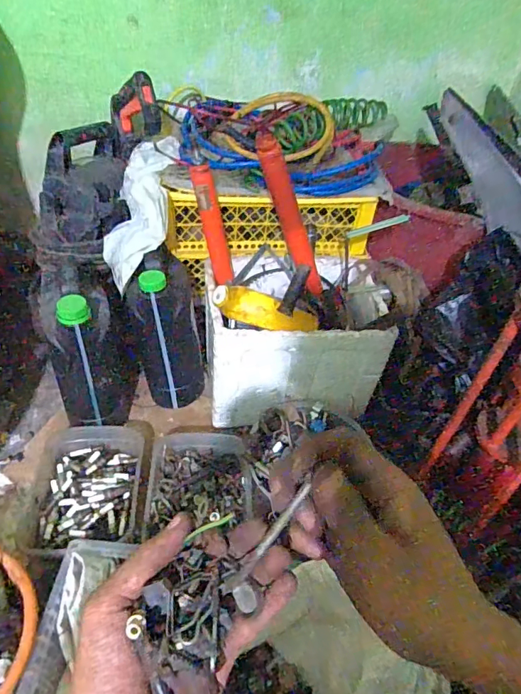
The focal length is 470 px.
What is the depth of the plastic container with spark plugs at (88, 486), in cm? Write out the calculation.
Edge pixels: (95, 426), (95, 540)
Physical size ≈ 20.2 cm
Size in the image = 540 - 426 = 114 px
Distance from the camera = focal length × physical size / size in the image = 470 × 20.2 / 114 = 83.3 cm
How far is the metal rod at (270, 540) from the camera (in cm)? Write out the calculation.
Edge pixels: (310, 482), (223, 592)
Physical size ≈ 7.1 cm
Size in the image = √((310 - 223)² + (592 - 482)²) = 140 px
Distance from the camera = focal length × physical size / size in the image = 470 × 7.1 / 140 = 23.8 cm
